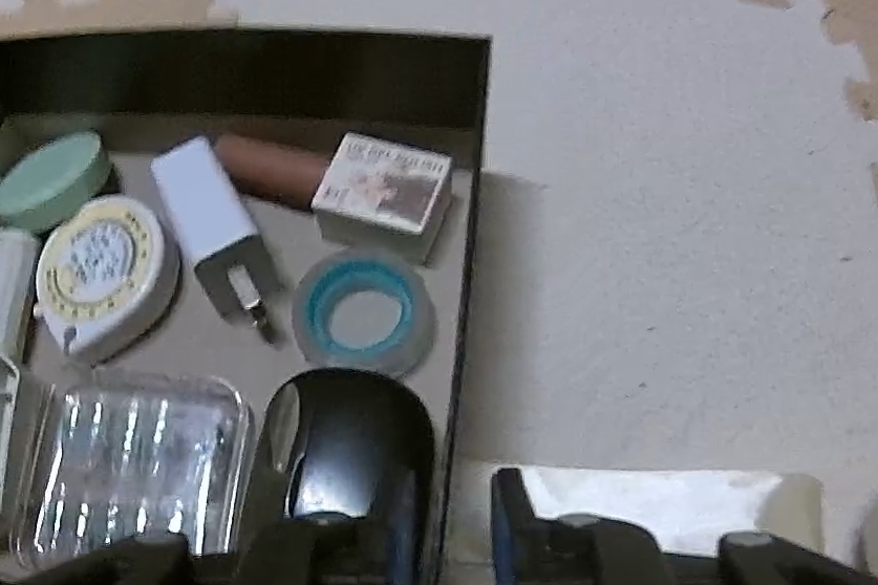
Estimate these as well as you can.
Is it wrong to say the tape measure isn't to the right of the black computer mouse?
no
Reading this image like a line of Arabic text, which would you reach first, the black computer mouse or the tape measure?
the black computer mouse
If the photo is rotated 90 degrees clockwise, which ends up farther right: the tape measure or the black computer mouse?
the tape measure
